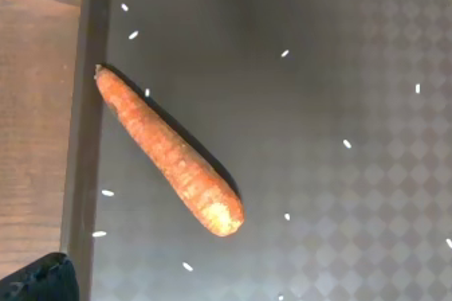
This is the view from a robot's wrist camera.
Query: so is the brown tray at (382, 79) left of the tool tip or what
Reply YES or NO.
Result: NO
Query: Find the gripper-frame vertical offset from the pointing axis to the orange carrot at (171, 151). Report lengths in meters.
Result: The gripper should go 0.056 meters down.
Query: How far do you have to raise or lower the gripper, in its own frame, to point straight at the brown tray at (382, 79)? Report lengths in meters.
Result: Move 0.040 meters down.
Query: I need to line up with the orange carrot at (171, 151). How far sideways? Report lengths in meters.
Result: Maybe 0.061 meters to the left.
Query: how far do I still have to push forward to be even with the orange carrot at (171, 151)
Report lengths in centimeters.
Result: Still 15.0 centimeters.
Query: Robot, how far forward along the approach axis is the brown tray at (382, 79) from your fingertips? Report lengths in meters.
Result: Still 0.225 meters.
